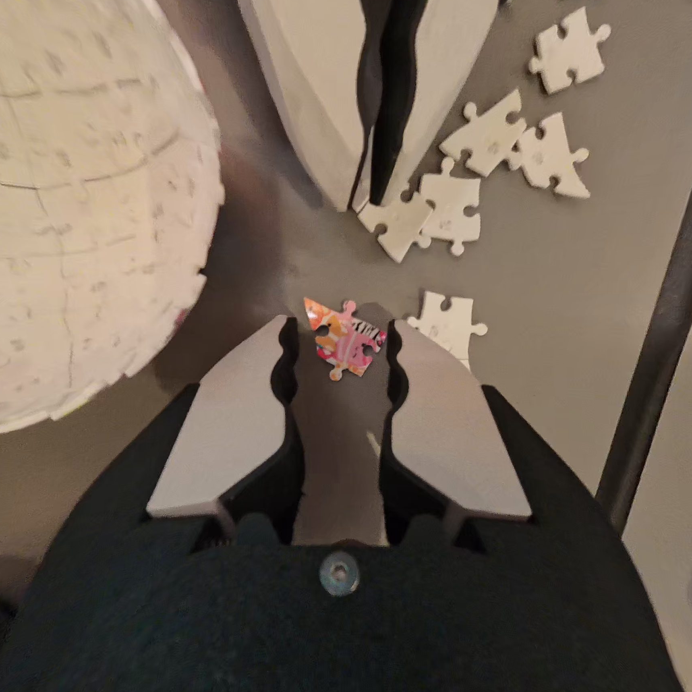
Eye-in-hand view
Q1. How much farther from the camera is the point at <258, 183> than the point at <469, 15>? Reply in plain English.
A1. From the viewpoint, the point at <258, 183> is farther than the point at <469, 15> by approximately 2.2 inches.

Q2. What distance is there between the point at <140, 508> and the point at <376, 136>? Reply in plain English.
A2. Going straight from the point at <140, 508> to the point at <376, 136> covers 4.6 inches.

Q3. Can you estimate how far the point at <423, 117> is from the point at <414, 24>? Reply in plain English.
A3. The estimated distance from the point at <423, 117> to the point at <414, 24> is 0.8 inches.

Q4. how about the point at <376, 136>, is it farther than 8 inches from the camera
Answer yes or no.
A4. no

